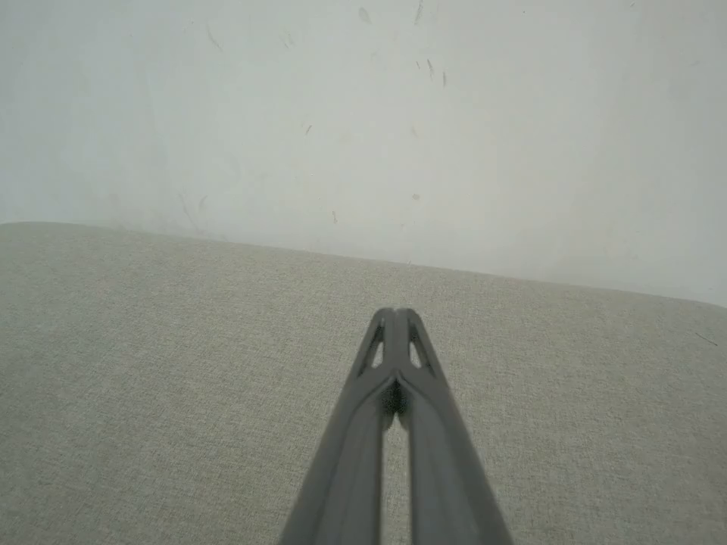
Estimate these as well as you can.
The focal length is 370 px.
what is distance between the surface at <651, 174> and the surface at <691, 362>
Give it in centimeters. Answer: 24.2
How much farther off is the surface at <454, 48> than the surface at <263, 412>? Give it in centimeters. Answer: 15.6
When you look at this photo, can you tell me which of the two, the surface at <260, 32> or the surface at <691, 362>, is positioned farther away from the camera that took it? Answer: surface at <260, 32>
